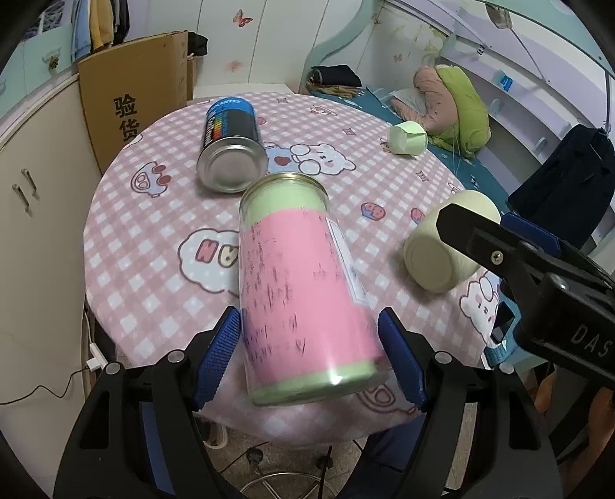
> Range to the surface at (348, 93)?
Looks like 52.3 inches.
> Of the two, the surface at (491, 275) and the surface at (120, 253), which one is farther back?
The surface at (491, 275) is deeper.
> Depth estimate for the surface at (137, 268), please.
I'd say 6.1 inches.
> the camera and the surface at (307, 446) less than 2.7 inches apart?
no
> The surface at (364, 79) vs the surface at (487, 111): is the first one nearer the camera?
no
